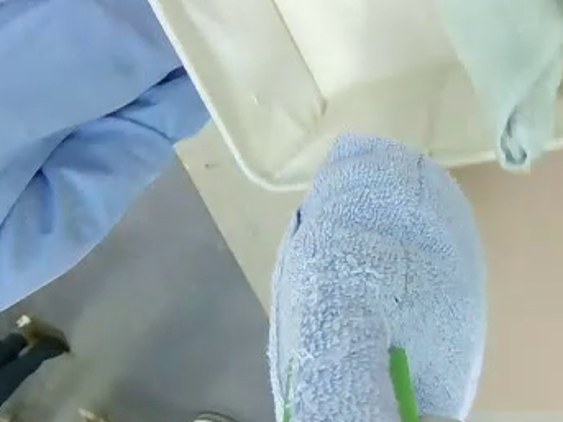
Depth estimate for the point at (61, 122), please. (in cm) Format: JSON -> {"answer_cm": 47.3}
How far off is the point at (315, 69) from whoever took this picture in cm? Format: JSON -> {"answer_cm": 51.5}
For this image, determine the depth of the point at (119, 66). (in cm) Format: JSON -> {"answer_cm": 50.2}
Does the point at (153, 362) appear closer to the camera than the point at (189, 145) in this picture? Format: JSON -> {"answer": false}
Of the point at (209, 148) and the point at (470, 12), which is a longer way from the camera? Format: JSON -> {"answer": "point at (209, 148)"}
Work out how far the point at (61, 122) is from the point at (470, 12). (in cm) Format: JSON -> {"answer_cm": 33.7}
